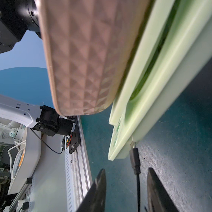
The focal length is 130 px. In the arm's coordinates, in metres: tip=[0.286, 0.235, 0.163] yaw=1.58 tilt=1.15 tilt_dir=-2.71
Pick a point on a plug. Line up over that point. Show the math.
Plug: at (133, 157)
Where the gripper would land: (193, 181)
Offset right in the image ~ 0.009 m, after correcting for the viewing angle (in raw pixels, the point is left of the landing spot)
Offset up in the image ~ 0.012 m
Image right, in the arm's axes = (cos(yaw), sin(yaw)) = (cos(1.58), sin(1.58)) = (-0.009, 1.000)
Image up, in the arm's axes = (-sin(yaw), cos(yaw)) = (-1.000, -0.009)
Move = offset right * image right + offset up * image up = 0.009 * (-0.009, 1.000) + 0.012 * (-1.000, -0.009) = (-0.012, 0.009) m
Goal = tip + move = (0.286, 0.235) + (-0.012, 0.009) = (0.274, 0.244) m
Distance to move = sqrt((-0.012)**2 + 0.009**2) = 0.015 m
Lined up already (within 0.02 m)? 0.015 < 0.02, so yes
